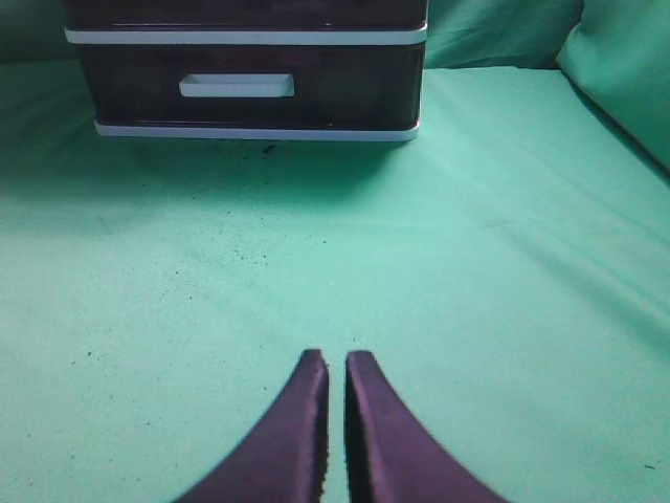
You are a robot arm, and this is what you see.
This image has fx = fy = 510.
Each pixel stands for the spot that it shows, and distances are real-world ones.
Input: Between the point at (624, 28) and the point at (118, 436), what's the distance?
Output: approx. 54.4 centimeters
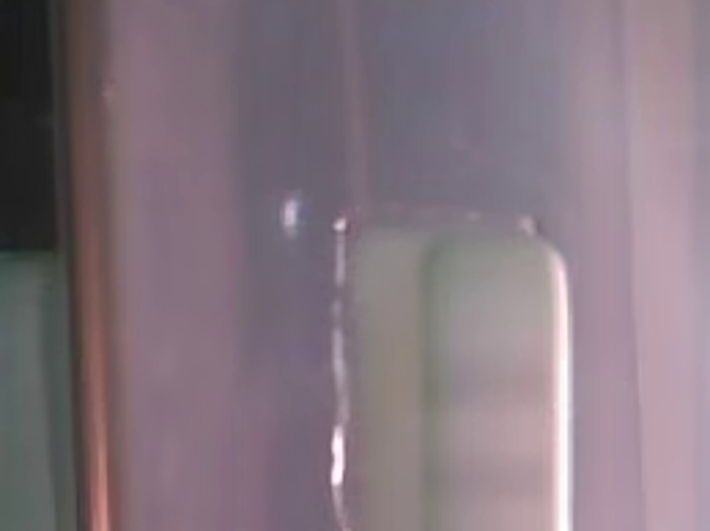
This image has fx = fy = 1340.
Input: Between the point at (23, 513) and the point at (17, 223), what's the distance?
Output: approx. 5.7 centimeters
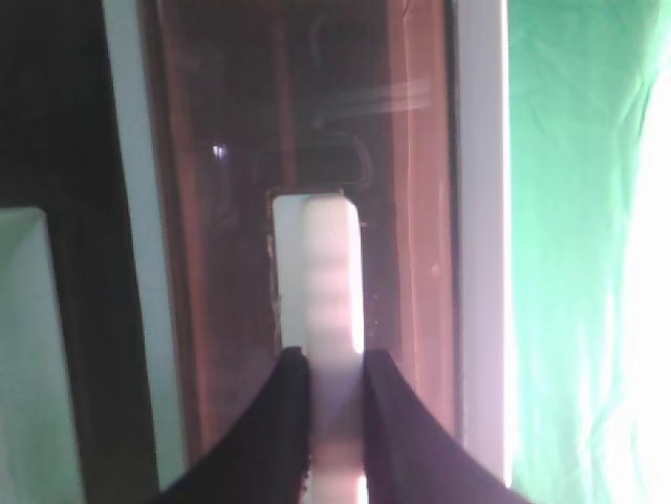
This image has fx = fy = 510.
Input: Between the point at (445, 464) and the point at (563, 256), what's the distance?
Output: approx. 32.0 centimeters
